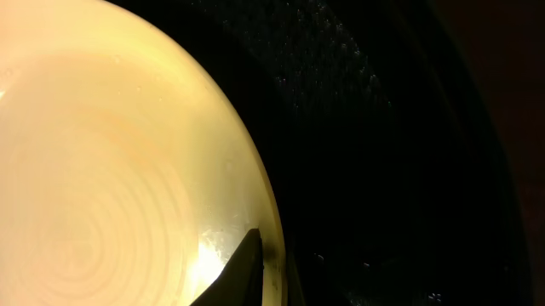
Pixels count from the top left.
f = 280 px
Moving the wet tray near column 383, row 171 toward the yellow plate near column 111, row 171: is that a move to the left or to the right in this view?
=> Left
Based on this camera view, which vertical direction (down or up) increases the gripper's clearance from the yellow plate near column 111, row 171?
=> Down
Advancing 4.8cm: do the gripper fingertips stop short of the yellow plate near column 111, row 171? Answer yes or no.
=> No
